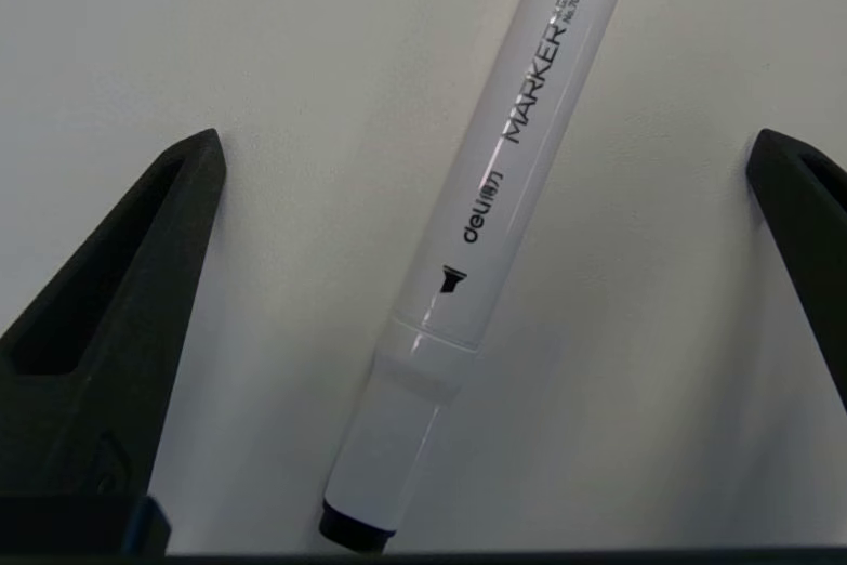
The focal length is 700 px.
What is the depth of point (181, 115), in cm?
13.3
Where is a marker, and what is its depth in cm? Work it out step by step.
Position in the image: (435, 330)
Edge pixels: (462, 143), (545, 177)
Span in the image = √((545 - 462)² + (177 - 143)²) = 90 px
Actual span ≈ 1.6 cm
Depth = focal length · actual span / span in the image = 700 · 1.6 / 90 = 12.4 cm
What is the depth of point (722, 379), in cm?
12.7
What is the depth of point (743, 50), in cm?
13.3
